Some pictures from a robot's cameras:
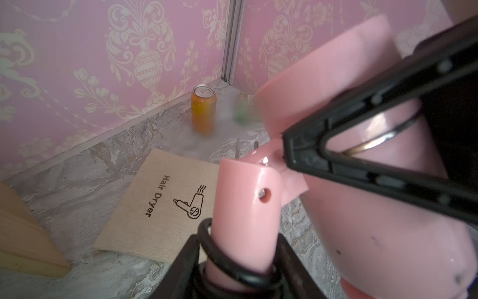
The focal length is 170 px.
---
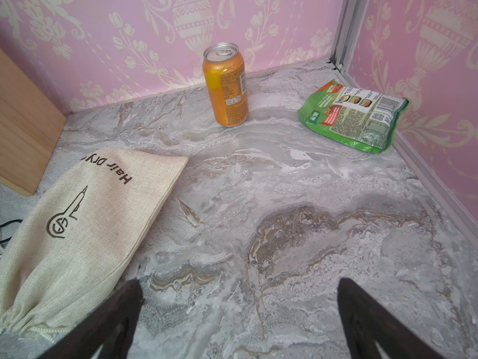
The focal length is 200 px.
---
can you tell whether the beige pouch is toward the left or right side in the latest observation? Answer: left
